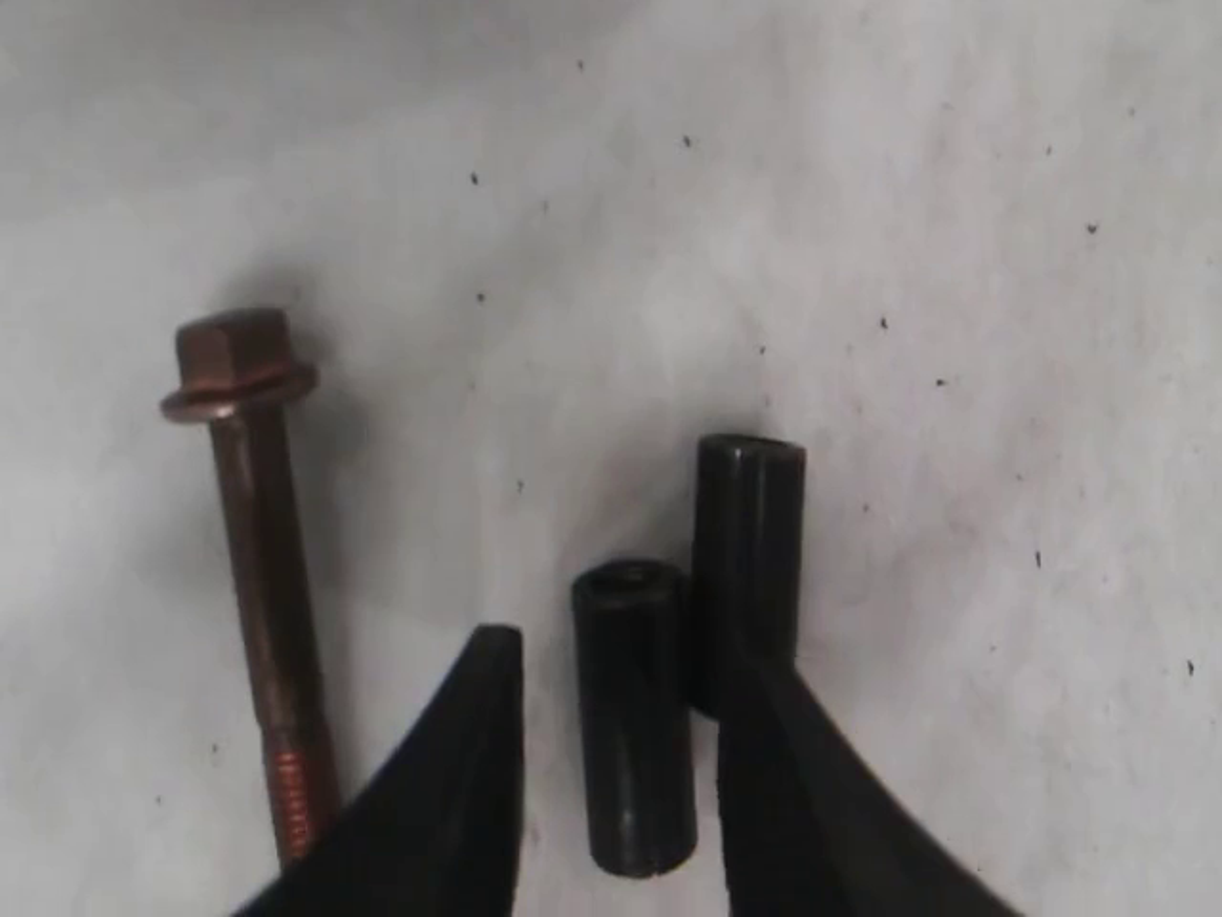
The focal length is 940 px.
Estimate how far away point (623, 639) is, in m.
0.131
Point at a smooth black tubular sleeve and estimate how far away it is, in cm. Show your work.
Location: (631, 600)
Edge pixels: (627, 560), (642, 877)
Size in the image = √((642 - 627)² + (877 - 560)²) = 317 px
Real size ≈ 4.5 cm
Distance = focal length · real size / size in the image = 940 · 4.5 / 317 = 13.3 cm
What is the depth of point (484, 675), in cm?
10.1
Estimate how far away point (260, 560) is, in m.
0.121
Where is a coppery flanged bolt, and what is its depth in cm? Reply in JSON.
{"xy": [239, 367], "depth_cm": 11.3}
